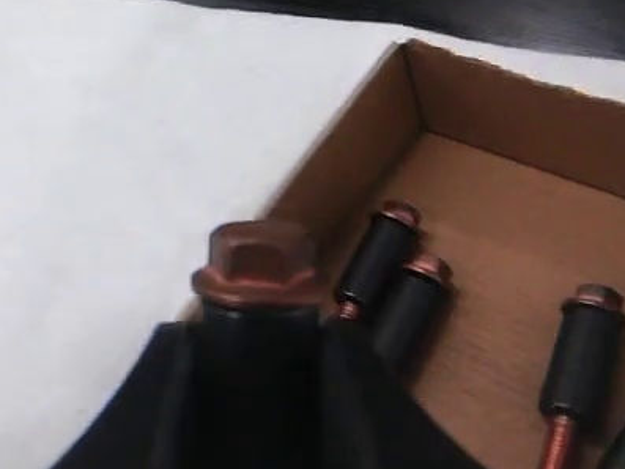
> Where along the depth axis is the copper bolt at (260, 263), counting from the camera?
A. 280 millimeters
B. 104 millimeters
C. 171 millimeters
B.
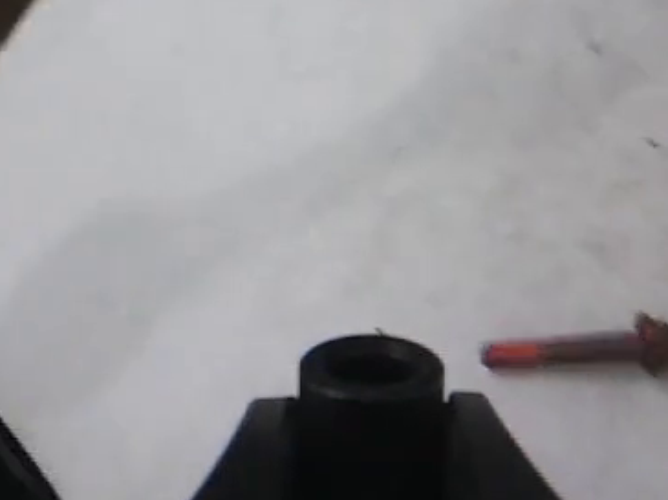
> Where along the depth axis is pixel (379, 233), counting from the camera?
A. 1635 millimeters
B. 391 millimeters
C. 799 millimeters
B.
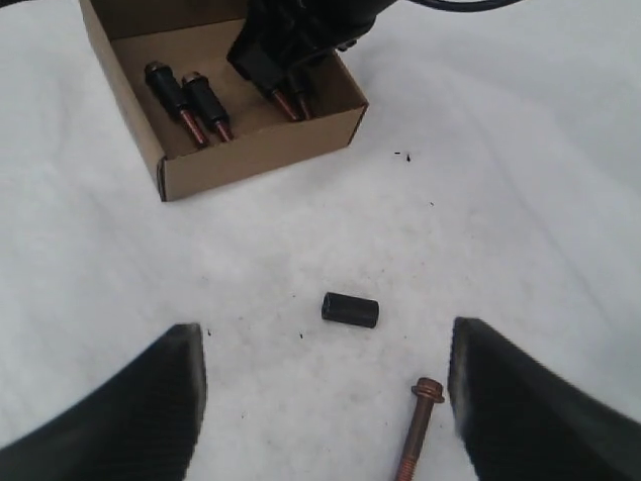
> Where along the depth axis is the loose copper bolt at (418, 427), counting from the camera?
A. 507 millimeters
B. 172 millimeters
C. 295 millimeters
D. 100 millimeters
C.
